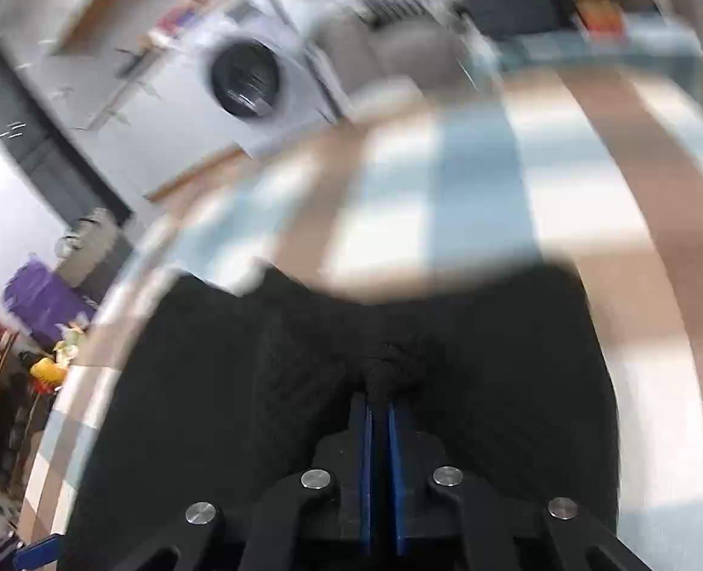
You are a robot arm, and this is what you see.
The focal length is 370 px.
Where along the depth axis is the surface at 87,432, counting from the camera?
The depth is 0.276 meters.
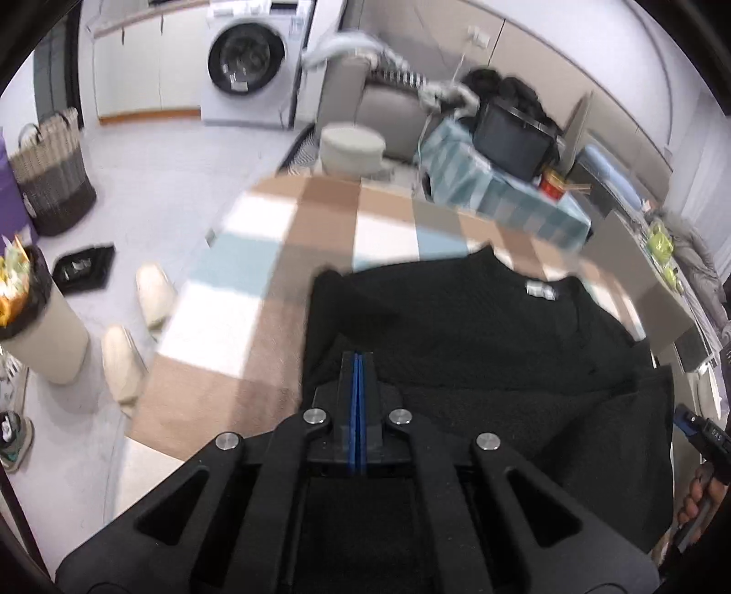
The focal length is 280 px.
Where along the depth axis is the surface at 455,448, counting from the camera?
The depth is 0.070 meters.
